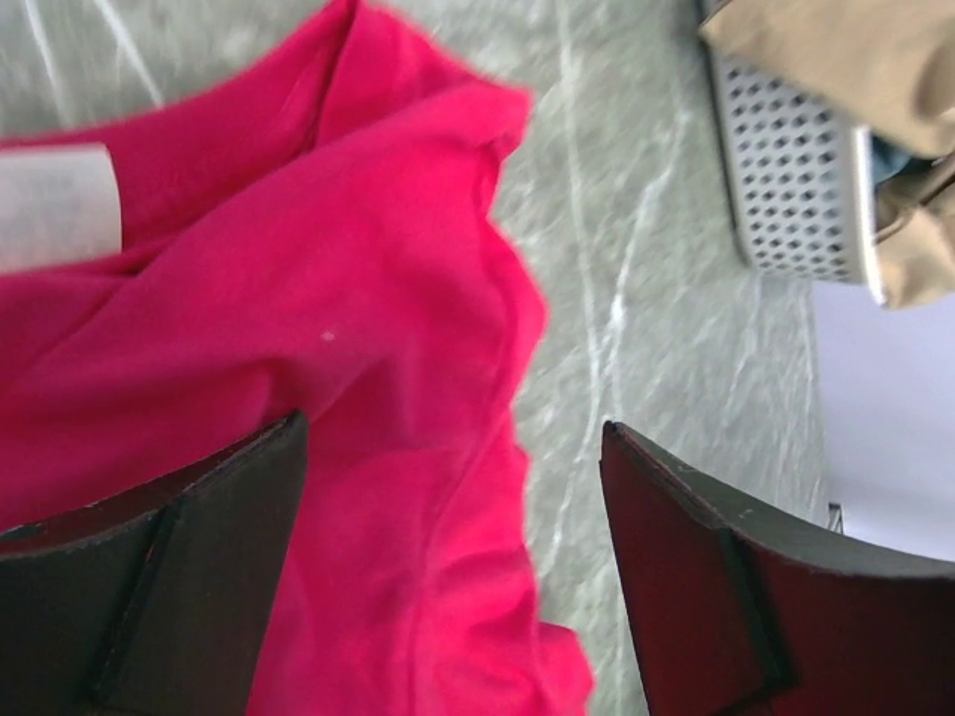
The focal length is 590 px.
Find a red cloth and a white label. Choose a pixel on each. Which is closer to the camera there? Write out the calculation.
Red cloth: at (314, 264), depth: about 15.2 cm
White label: at (57, 190), depth: about 11.0 cm
Comparison: 11.0 < 15.2
Closer to the camera: white label
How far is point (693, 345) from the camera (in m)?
0.375
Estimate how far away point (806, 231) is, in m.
0.371
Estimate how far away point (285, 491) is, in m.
0.134
